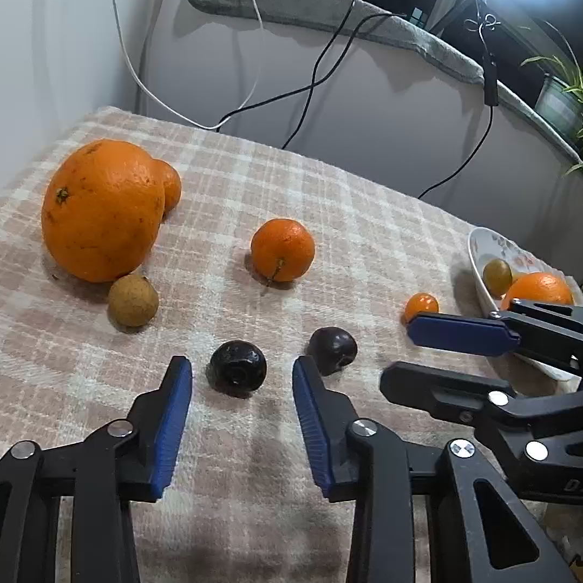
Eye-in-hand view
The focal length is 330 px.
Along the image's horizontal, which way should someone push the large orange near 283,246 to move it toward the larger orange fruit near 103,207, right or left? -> left
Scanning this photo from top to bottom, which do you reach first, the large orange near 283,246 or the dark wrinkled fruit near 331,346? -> the large orange
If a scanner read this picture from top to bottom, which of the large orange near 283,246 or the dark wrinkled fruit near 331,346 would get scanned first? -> the large orange
